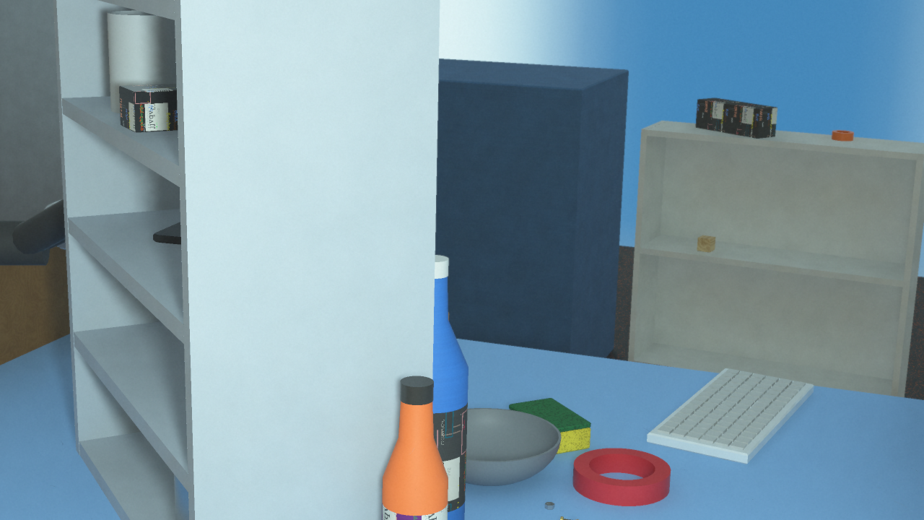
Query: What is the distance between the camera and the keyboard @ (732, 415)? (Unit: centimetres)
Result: Its depth is about 172.4 centimeters.
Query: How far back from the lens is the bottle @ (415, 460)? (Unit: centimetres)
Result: The bottle @ (415, 460) sits about 118.2 centimeters away.
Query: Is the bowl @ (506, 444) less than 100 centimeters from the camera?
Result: no
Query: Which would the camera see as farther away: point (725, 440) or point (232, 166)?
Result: Point (725, 440) lies farther out.
